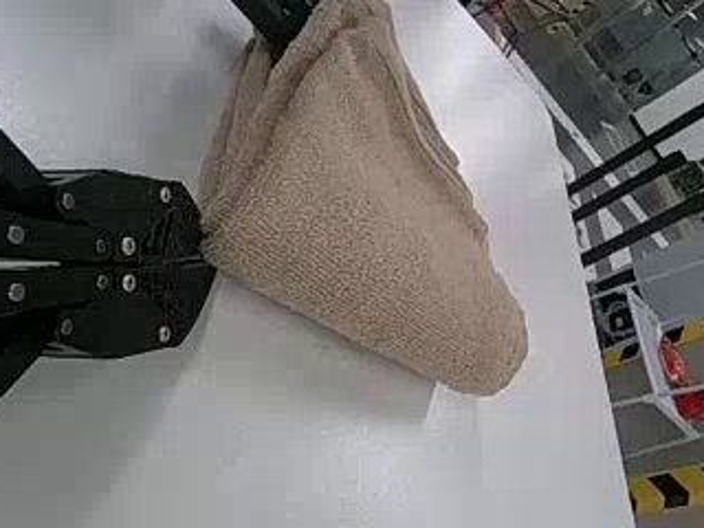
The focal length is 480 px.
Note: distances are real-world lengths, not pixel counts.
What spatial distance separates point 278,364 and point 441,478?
0.104m

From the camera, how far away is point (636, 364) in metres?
2.093

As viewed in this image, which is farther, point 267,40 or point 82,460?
point 267,40

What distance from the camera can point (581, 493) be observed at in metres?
0.313

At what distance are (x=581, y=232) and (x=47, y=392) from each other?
388.0 cm

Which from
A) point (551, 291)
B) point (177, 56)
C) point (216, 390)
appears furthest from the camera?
point (551, 291)

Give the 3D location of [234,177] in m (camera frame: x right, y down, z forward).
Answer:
(-0.048, -0.036, 0.198)

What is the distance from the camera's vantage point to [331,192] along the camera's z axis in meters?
0.204

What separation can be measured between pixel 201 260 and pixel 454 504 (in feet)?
0.552

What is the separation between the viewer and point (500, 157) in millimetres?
515

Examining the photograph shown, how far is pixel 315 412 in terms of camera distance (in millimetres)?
205

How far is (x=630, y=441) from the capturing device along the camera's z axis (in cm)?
189.4

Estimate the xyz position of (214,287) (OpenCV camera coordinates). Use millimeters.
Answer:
(-57, 10, 200)

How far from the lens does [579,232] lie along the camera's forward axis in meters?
3.518

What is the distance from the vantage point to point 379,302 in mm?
208

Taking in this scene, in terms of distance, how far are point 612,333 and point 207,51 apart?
2.507 m

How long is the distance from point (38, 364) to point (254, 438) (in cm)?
7.6

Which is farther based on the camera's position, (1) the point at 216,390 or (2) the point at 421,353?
(2) the point at 421,353

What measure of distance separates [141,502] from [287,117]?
0.513 feet

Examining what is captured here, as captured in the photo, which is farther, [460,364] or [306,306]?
[460,364]

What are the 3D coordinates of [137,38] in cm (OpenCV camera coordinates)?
(-10.5, -11.1, 23.7)

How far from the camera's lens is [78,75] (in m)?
0.205

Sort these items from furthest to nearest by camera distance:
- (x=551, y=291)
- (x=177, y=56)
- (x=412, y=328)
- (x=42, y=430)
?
1. (x=551, y=291)
2. (x=177, y=56)
3. (x=412, y=328)
4. (x=42, y=430)
